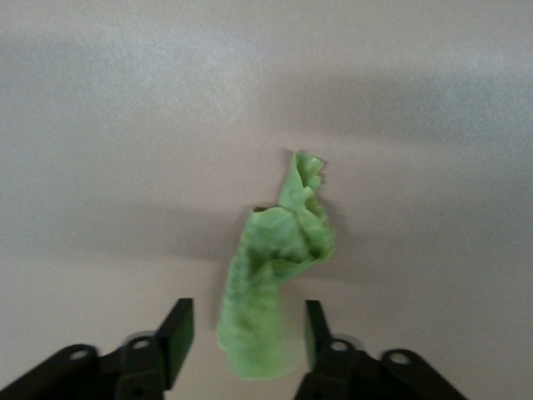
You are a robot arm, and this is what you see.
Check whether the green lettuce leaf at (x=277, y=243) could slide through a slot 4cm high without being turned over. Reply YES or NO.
YES
